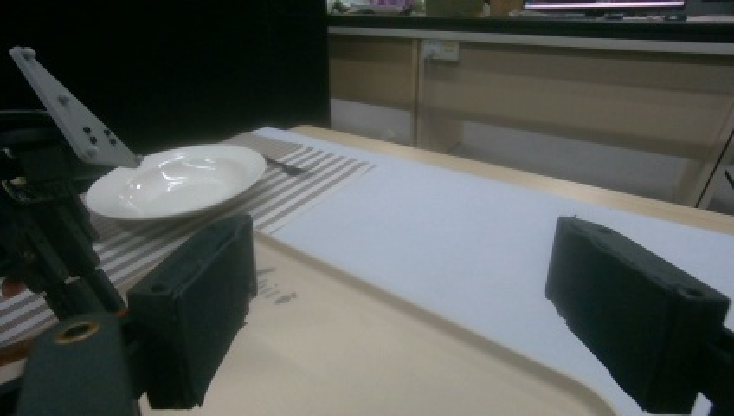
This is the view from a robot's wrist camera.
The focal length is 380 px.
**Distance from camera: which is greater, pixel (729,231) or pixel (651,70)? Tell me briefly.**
Measured from the camera, the farther of pixel (729,231) and pixel (651,70) is pixel (651,70).

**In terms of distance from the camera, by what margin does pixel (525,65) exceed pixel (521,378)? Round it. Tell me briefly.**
The camera's distance to pixel (525,65) is greater than its distance to pixel (521,378) by 0.82 m.

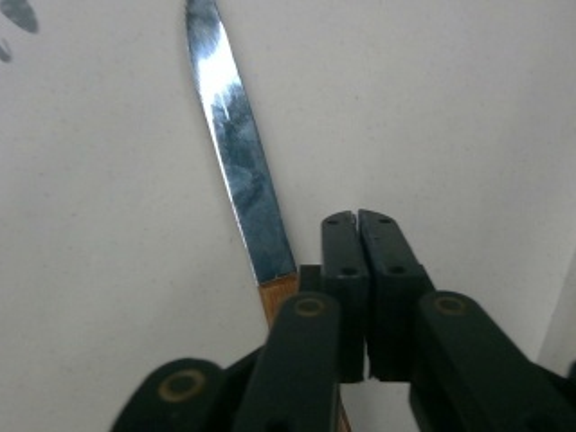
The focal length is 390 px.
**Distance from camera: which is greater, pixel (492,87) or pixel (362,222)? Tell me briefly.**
Measured from the camera, the farther of pixel (492,87) and pixel (362,222) is pixel (492,87).

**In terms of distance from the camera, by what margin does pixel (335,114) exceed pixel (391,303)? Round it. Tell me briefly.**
The camera's distance to pixel (335,114) is greater than its distance to pixel (391,303) by 0.07 m.

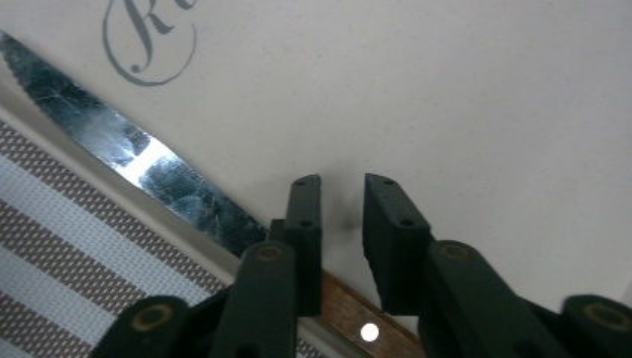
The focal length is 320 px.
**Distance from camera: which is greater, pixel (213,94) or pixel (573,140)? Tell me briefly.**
Measured from the camera, the farther of pixel (213,94) and pixel (573,140) is pixel (573,140).

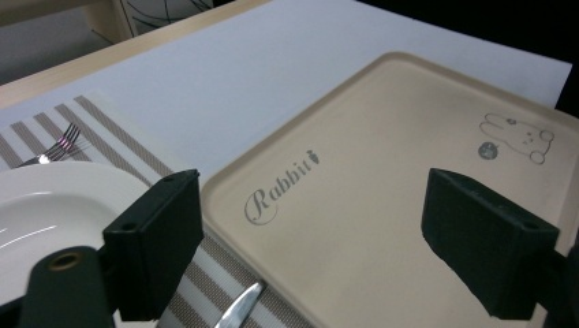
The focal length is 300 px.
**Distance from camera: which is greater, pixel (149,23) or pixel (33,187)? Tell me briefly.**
Measured from the camera, the farther of pixel (149,23) and pixel (33,187) is pixel (149,23).

